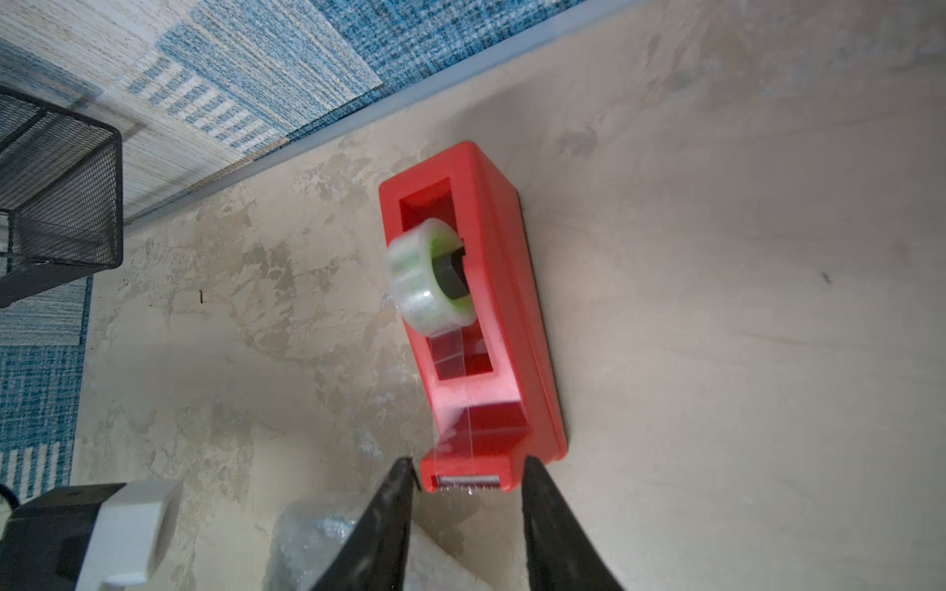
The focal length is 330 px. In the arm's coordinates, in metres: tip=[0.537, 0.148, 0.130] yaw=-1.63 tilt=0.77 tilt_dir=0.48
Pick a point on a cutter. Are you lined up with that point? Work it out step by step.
Cutter: pixel (468, 480)
Going straight down, the gripper lands at: (530, 438)
Gap right in the picture ≈ -0.021 m
Gap up in the picture ≈ -0.014 m
Picture right, in the arm's axes = (cos(yaw), sin(yaw)) = (cos(-1.63), sin(-1.63)) = (-0.059, -0.998)
Picture up, in the arm's axes = (-sin(yaw), cos(yaw)) = (0.998, -0.059)
Move = gap right × picture right + gap up × picture up = -0.021 × (-0.059, -0.998) + (-0.014) × (0.998, -0.059) = (-0.013, 0.022) m
Target = tip + move = (0.537, 0.148) + (-0.013, 0.022) = (0.524, 0.170) m
Length of the move = √((-0.013)² + 0.022²) = 0.026 m
Lined up (within 0.02 m)? 0.026 ≥ 0.02, so no
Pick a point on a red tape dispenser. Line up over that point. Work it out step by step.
Red tape dispenser: pixel (482, 317)
Going straight down, the gripper lands at: (530, 438)
Gap right in the picture ≈ -0.016 m
Gap up in the picture ≈ 0.049 m
Picture right, in the arm's axes = (cos(yaw), sin(yaw)) = (cos(-1.63), sin(-1.63)) = (-0.059, -0.998)
Picture up, in the arm's axes = (-sin(yaw), cos(yaw)) = (0.998, -0.059)
Move = gap right × picture right + gap up × picture up = -0.016 × (-0.059, -0.998) + 0.049 × (0.998, -0.059) = (0.050, 0.013) m
Target = tip + move = (0.537, 0.148) + (0.050, 0.013) = (0.587, 0.161) m
Length of the move = √(0.050² + 0.013²) = 0.052 m
Already lined up (within 0.02 m)? 0.052 ≥ 0.02, so no
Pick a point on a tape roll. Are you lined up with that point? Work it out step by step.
Tape roll: pixel (431, 278)
Going straight down, the gripper lands at: (530, 438)
Gap right in the picture ≈ -0.031 m
Gap up in the picture ≈ 0.064 m
Picture right, in the arm's axes = (cos(yaw), sin(yaw)) = (cos(-1.63), sin(-1.63)) = (-0.059, -0.998)
Picture up, in the arm's axes = (-sin(yaw), cos(yaw)) = (0.998, -0.059)
Move = gap right × picture right + gap up × picture up = -0.031 × (-0.059, -0.998) + 0.064 × (0.998, -0.059) = (0.066, 0.027) m
Target = tip + move = (0.537, 0.148) + (0.066, 0.027) = (0.603, 0.175) m
Length of the move = √(0.066² + 0.027²) = 0.071 m
Lined up (within 0.02 m)? 0.071 ≥ 0.02, so no
